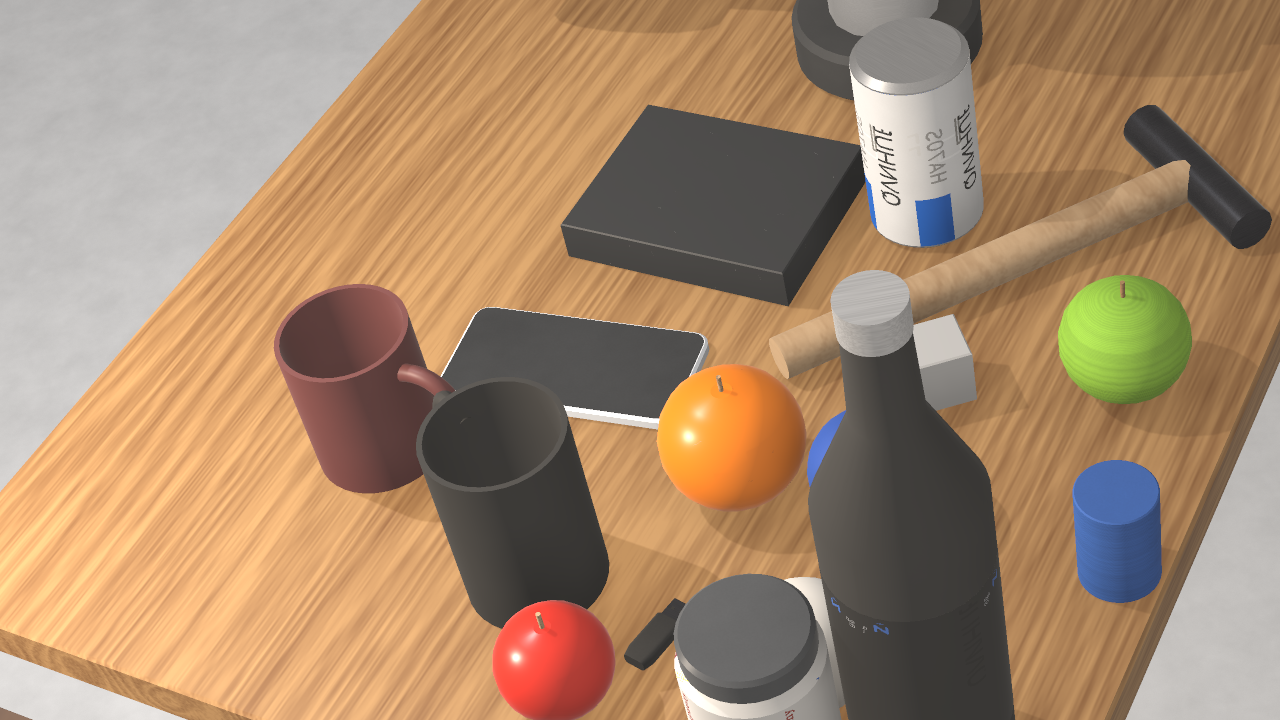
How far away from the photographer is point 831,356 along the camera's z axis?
4.099ft

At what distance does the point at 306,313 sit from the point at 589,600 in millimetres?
229

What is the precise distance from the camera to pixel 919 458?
89.7 cm

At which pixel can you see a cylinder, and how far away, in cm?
(1117,530), 107.2 cm

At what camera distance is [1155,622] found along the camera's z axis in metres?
1.108

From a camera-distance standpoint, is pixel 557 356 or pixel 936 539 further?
pixel 557 356

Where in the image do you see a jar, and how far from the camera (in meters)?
(753,653), 0.957 meters

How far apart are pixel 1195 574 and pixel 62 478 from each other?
1.254 metres

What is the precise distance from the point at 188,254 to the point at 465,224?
1.482 m

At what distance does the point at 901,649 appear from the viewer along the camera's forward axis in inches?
37.50

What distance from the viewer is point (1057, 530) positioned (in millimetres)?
1150

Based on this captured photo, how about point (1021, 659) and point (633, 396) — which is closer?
point (1021, 659)

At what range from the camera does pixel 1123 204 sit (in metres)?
1.274

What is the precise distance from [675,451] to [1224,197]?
1.149 feet

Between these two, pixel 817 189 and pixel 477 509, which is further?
pixel 817 189

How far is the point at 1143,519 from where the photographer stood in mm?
1070

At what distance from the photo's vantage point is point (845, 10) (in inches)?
55.01

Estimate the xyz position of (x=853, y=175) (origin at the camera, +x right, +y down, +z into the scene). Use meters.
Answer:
(0.126, -0.109, 1.340)

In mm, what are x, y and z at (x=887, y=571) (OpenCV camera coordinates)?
(100, 85, 916)
